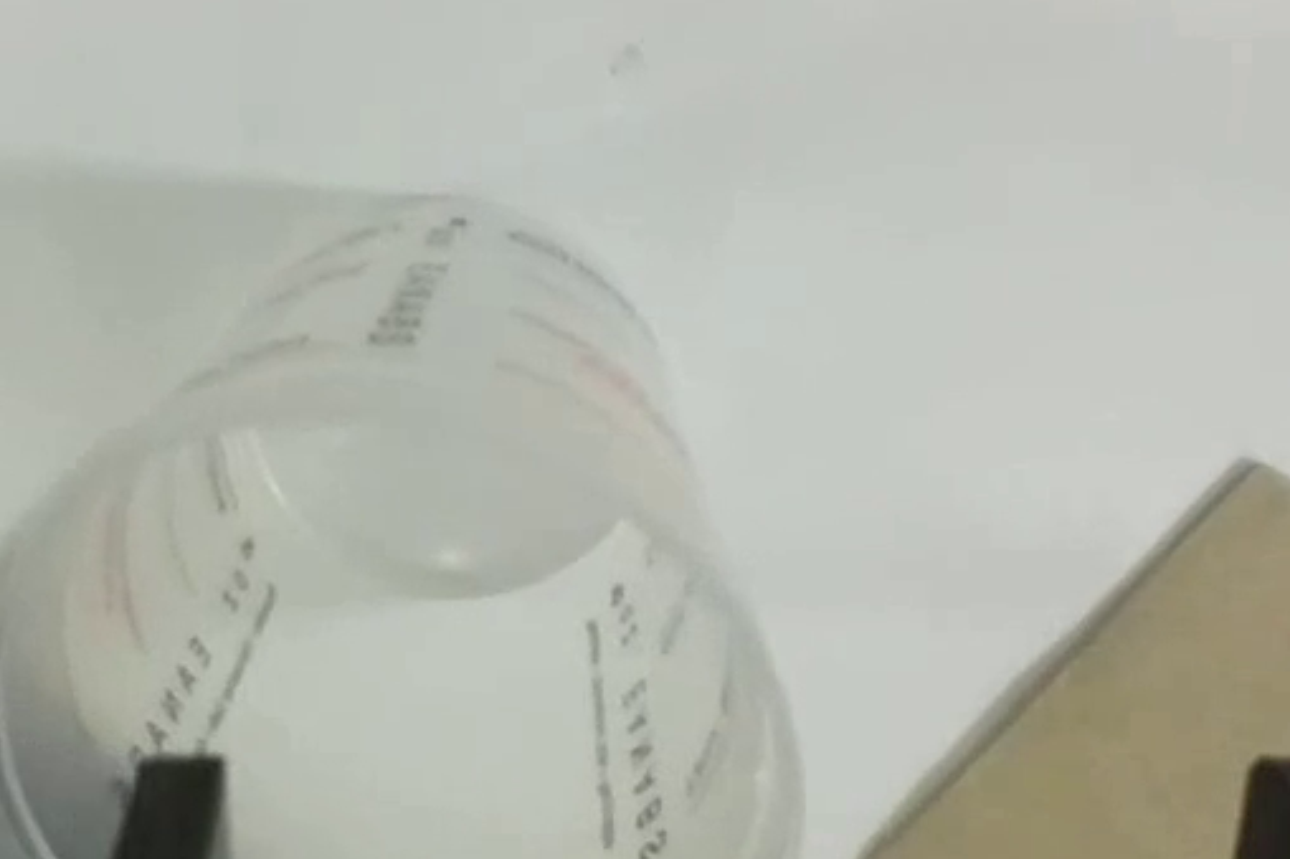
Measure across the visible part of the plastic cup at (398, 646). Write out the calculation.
Actual span ≈ 8.5 cm
Edge pixels: (58, 484), (797, 837)
Span in pixels = √((797 − 58)² + (837 − 484)²) = 819 px
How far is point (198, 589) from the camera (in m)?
0.265
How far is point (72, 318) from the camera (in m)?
0.290
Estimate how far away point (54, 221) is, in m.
0.283
